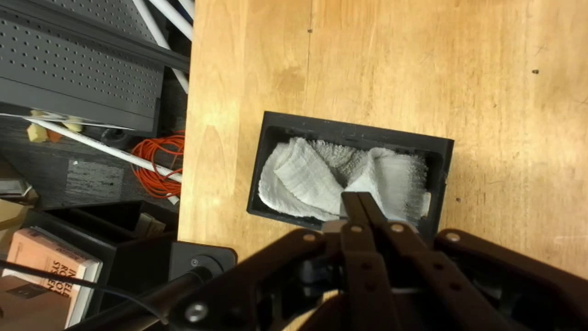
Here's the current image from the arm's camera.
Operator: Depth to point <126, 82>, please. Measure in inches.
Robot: 43.0 inches.
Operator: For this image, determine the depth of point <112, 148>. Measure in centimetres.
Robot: 140.5 centimetres.
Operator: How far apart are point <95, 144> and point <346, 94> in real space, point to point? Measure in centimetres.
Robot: 140.2 centimetres.
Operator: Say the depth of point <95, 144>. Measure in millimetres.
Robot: 1438 millimetres.
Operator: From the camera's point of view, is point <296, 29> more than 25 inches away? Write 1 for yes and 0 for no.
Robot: 0
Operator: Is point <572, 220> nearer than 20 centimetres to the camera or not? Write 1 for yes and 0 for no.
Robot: 0
